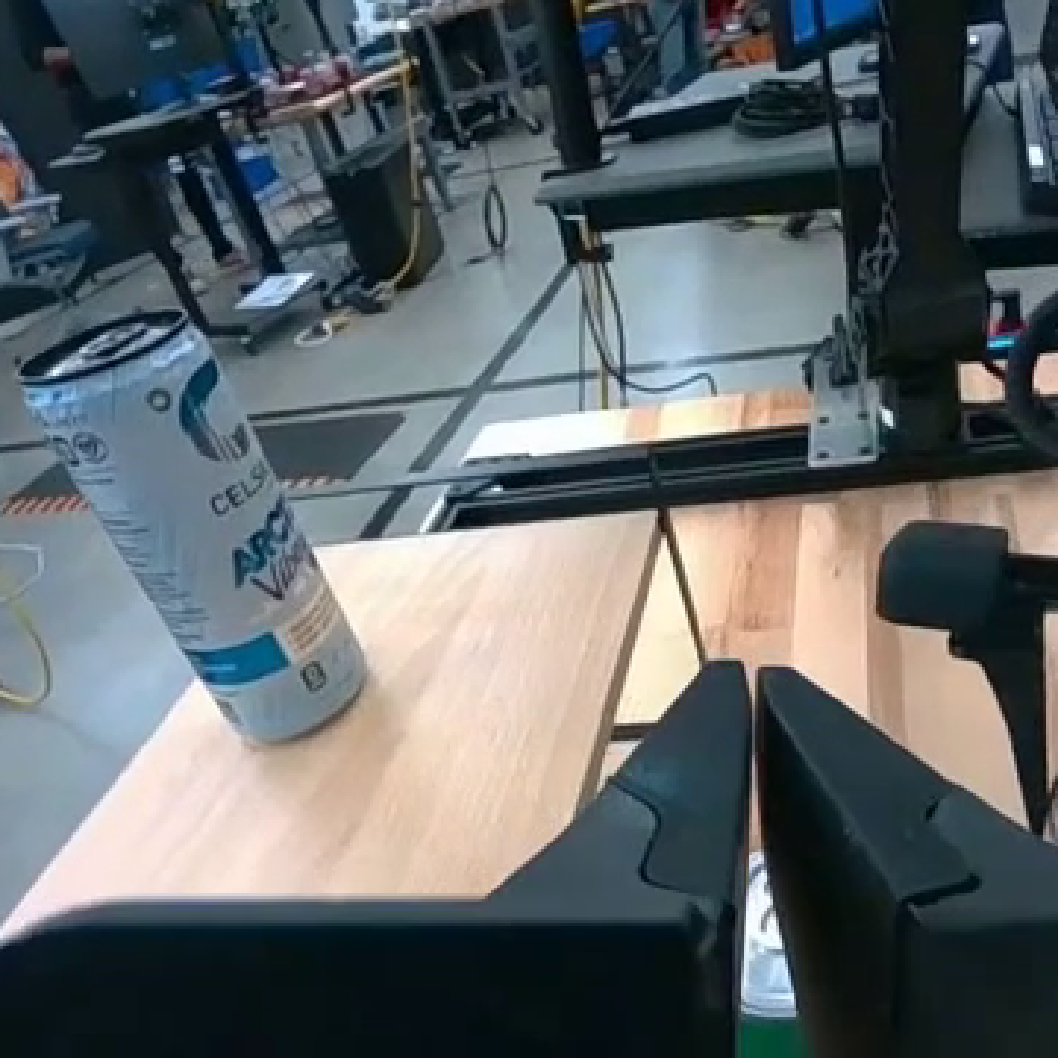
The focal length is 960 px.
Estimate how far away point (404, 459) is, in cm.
288.5
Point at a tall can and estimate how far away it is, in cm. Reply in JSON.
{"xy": [136, 409], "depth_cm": 29.0}
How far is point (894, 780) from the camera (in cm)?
7.5
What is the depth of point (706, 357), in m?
3.052
